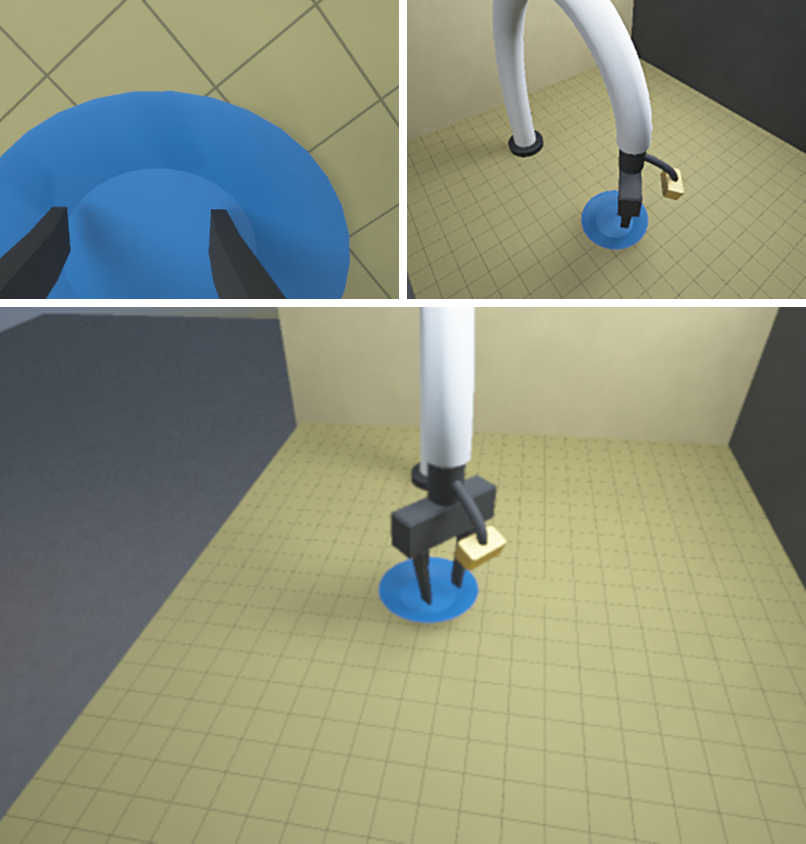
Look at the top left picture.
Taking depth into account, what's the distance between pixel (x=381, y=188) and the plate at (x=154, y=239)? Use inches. 3.5 inches
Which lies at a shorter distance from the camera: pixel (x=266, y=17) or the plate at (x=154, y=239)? pixel (x=266, y=17)
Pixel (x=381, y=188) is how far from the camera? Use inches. 5.9 inches
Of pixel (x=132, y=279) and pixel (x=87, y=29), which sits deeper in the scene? pixel (x=132, y=279)
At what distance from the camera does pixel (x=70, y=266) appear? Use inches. 5.8 inches
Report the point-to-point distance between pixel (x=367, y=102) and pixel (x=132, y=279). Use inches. 4.4 inches
